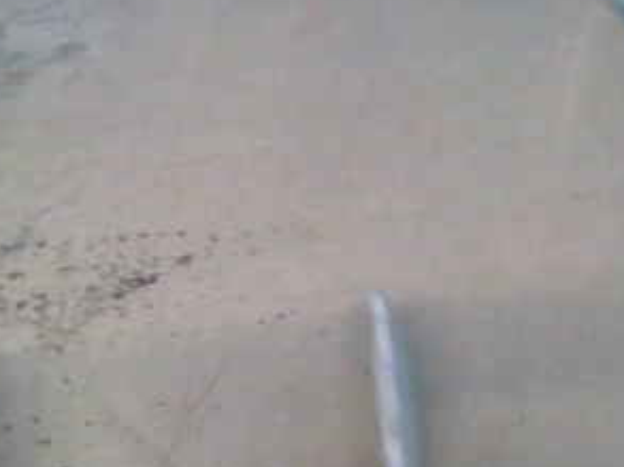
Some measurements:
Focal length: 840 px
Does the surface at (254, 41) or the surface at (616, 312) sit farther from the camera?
surface at (254, 41)
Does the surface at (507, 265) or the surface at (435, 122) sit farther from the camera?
surface at (435, 122)
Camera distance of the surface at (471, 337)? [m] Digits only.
0.258
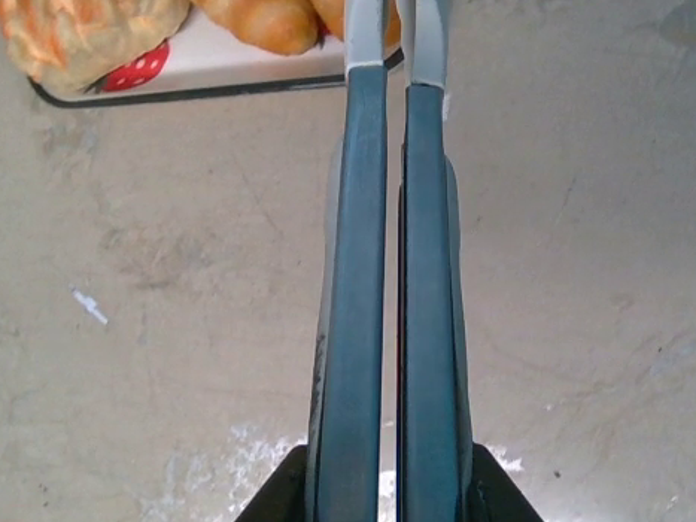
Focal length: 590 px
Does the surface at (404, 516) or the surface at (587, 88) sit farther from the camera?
surface at (587, 88)
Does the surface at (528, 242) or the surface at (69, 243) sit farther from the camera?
surface at (69, 243)
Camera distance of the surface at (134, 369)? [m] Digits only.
0.348
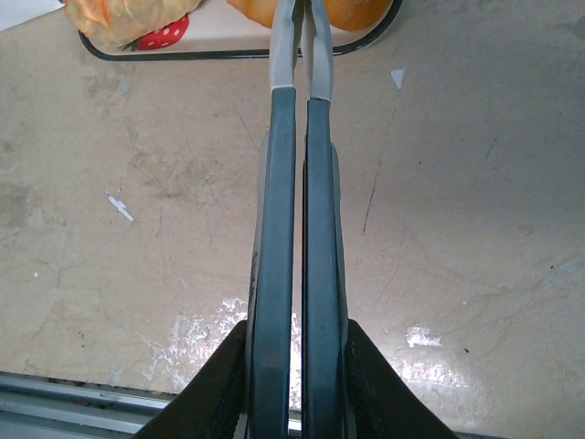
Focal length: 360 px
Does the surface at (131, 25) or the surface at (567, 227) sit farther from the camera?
surface at (131, 25)
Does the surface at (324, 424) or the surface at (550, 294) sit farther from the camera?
surface at (550, 294)
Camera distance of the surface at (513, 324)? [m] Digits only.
0.220
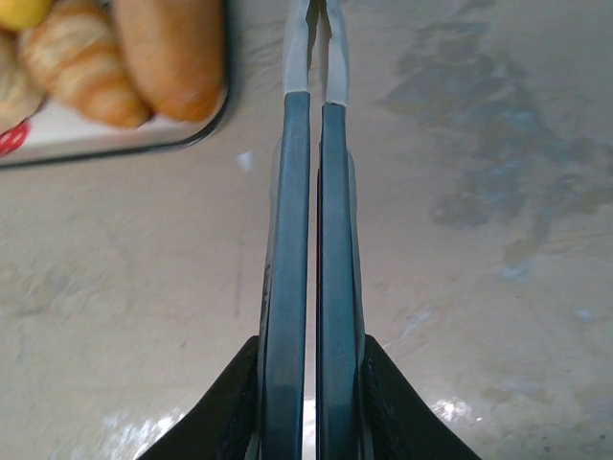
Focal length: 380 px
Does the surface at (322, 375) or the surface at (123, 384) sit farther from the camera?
surface at (123, 384)
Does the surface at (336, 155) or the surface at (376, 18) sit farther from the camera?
surface at (376, 18)
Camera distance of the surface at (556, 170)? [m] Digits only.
0.244
